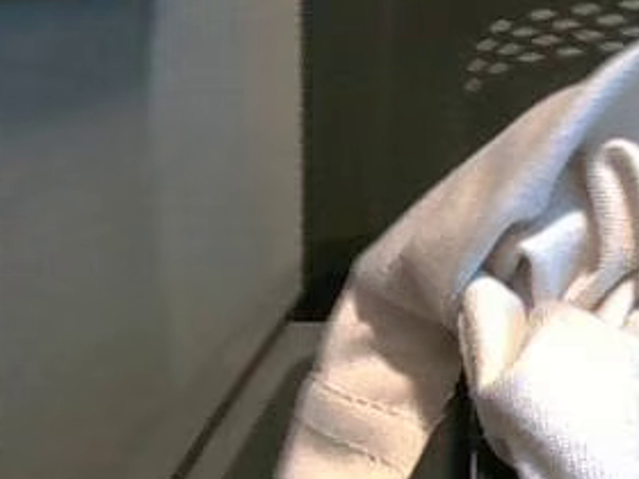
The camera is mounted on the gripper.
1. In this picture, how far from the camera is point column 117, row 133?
606 mm
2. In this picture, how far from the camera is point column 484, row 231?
97 mm
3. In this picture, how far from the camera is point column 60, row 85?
545 mm
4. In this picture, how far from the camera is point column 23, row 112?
516 mm
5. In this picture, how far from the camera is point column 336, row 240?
449 mm
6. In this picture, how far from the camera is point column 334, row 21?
428 mm
